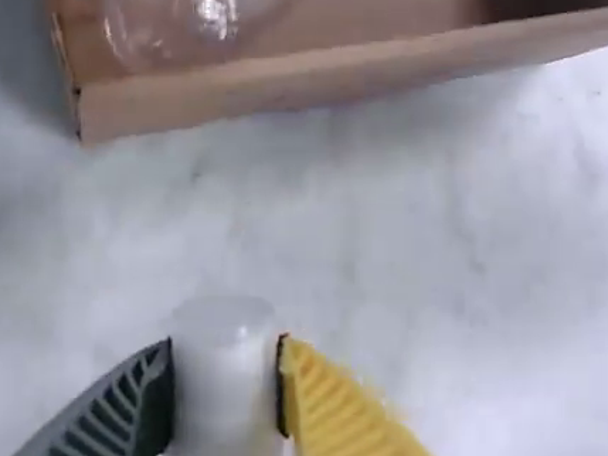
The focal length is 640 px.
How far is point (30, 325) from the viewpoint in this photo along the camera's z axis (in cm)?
16.6

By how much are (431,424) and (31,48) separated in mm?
163

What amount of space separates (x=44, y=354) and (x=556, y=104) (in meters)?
0.18

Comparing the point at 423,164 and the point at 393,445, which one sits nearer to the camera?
the point at 393,445

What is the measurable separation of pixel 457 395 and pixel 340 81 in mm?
111

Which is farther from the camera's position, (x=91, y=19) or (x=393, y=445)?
(x=91, y=19)

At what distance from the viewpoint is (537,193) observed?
222 millimetres

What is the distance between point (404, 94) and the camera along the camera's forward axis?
20.5 cm

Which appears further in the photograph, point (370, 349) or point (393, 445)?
point (370, 349)

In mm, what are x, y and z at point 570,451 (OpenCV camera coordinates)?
(91, 76, 224)

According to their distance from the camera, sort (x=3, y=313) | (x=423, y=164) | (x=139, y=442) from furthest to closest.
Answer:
(x=423, y=164), (x=3, y=313), (x=139, y=442)

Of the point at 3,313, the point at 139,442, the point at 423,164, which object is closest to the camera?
the point at 139,442

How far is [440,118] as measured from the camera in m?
0.21

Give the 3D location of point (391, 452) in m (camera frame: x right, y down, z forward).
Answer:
(0.014, 0.035, 0.100)

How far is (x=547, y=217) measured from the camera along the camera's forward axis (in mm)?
223

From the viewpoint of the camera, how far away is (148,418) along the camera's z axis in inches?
4.19

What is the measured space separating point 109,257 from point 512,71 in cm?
14.2

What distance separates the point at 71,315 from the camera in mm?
170

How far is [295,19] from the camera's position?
0.19m

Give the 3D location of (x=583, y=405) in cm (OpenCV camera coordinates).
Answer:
(9.6, 6.1, 22.6)

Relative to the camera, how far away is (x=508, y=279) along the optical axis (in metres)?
0.22

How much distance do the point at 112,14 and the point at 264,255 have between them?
0.08m
